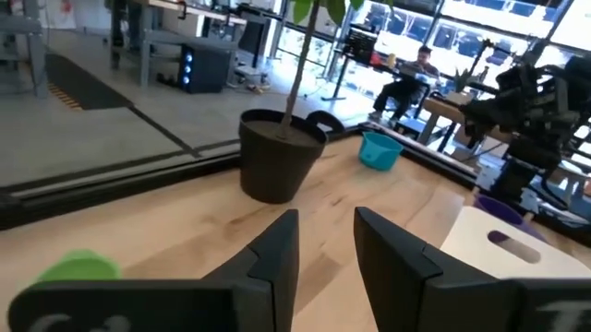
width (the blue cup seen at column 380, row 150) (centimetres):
7.8
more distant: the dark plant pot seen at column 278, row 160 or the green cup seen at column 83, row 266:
dark plant pot
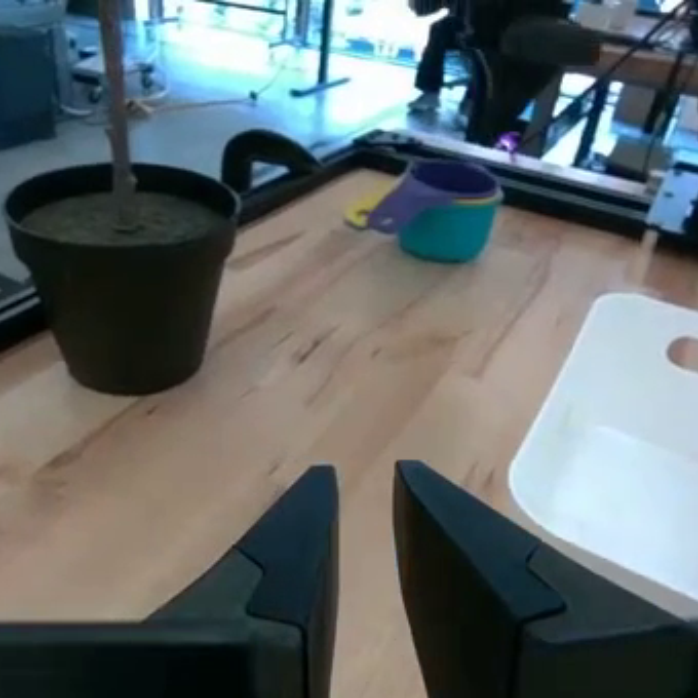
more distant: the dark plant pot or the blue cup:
blue cup
